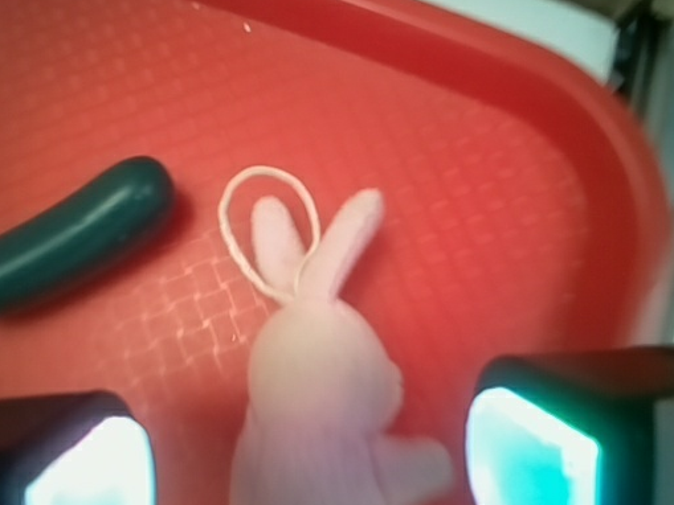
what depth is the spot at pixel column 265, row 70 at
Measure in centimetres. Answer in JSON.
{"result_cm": 14.6}
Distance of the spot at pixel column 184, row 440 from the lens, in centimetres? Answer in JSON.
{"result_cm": 11.8}
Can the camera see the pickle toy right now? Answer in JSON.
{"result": true}
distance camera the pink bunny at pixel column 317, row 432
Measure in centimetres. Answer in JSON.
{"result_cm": 8.9}
